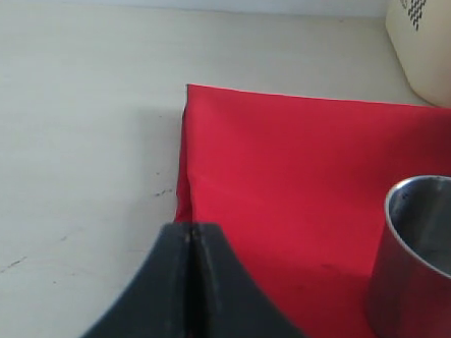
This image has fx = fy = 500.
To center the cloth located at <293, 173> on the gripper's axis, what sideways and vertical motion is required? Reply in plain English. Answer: The alignment correction needed for the cloth located at <293, 173> in gripper coordinates is 80 mm to the right and 99 mm down.
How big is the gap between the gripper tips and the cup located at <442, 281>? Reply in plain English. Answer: The Euclidean distance from the gripper fingertips to the cup located at <442, 281> is 165 mm.
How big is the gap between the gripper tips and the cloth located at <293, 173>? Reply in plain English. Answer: The Euclidean distance from the gripper fingertips to the cloth is 281 mm.
